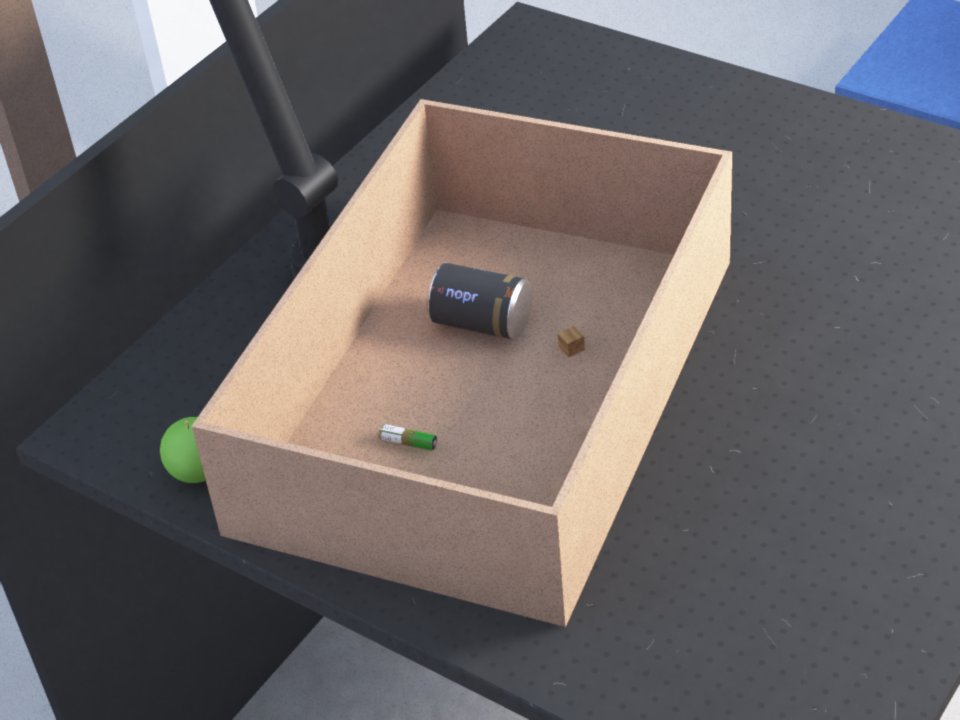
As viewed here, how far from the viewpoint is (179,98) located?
2289 mm

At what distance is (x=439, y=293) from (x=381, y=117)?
64.9cm

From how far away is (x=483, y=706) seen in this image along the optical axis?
291.2 centimetres

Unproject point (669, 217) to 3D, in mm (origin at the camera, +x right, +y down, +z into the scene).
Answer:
(233, -175, 2201)

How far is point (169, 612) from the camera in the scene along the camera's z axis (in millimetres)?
2669

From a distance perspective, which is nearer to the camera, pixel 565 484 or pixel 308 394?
pixel 565 484

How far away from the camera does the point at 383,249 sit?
7.220 feet

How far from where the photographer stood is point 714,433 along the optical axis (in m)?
2.012

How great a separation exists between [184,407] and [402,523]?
413mm

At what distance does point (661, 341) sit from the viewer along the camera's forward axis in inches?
77.52

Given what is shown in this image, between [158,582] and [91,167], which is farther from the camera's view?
[158,582]

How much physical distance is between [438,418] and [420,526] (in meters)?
0.271

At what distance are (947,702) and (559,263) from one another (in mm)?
760

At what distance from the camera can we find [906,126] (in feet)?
7.871

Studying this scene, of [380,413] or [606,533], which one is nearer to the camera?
[606,533]

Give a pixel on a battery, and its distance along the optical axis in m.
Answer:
(407, 437), 2.019 m

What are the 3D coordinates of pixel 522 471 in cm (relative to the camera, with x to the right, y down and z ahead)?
(4.7, 12.4, 198.9)

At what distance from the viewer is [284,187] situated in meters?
2.158
